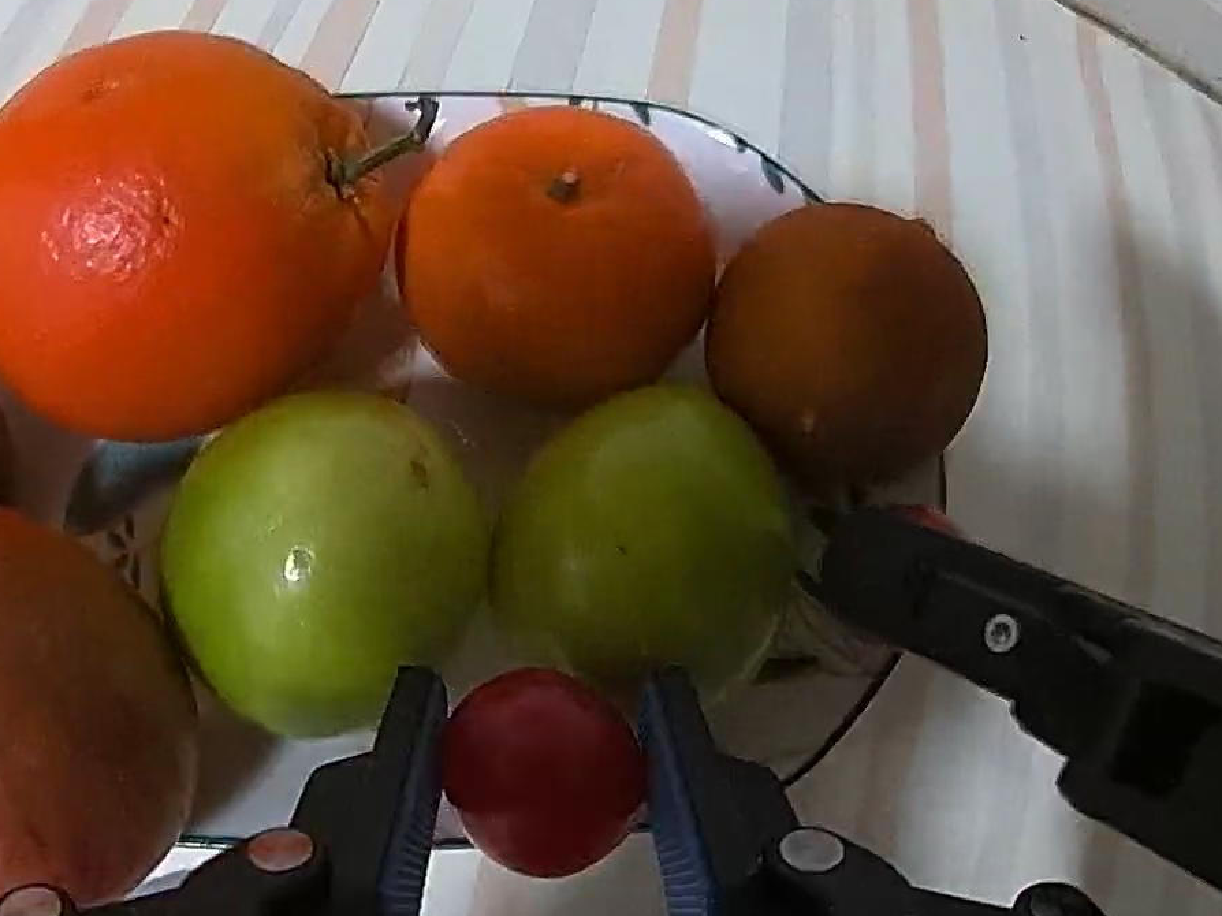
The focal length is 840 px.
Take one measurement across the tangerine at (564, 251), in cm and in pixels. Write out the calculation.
Real size ≈ 5.8 cm
Edge pixels: (406, 309), (700, 203)
Size in pixels = √((700 - 406)² + (309 - 203)²) = 313 px
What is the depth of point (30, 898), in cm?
6.3
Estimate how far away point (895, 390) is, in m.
0.133
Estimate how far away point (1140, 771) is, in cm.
7.6
